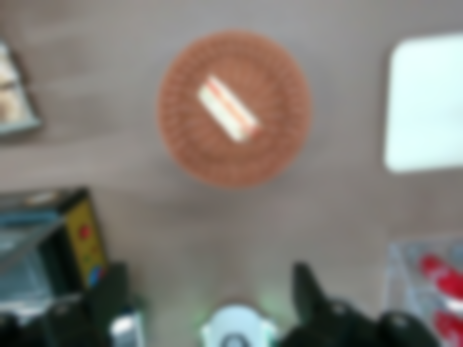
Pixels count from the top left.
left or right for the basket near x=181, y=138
left
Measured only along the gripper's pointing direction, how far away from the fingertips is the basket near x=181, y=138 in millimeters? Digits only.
436
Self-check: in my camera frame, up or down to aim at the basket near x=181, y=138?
up
